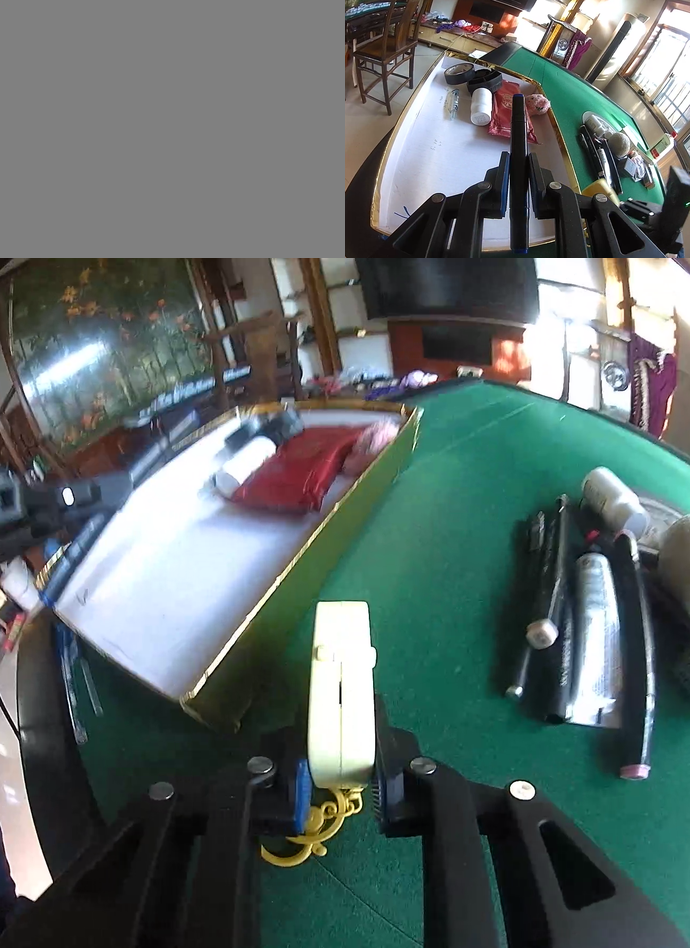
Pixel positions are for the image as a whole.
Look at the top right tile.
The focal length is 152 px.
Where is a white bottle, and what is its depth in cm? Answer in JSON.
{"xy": [481, 106], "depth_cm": 21.6}
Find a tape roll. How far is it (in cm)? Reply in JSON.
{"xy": [459, 73], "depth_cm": 25.0}
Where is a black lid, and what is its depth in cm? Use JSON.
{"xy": [484, 81], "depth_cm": 24.8}
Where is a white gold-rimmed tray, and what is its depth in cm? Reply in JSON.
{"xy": [434, 148], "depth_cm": 16.9}
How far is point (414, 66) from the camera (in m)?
1.385
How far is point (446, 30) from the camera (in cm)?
164.1
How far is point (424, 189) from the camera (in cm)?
13.0
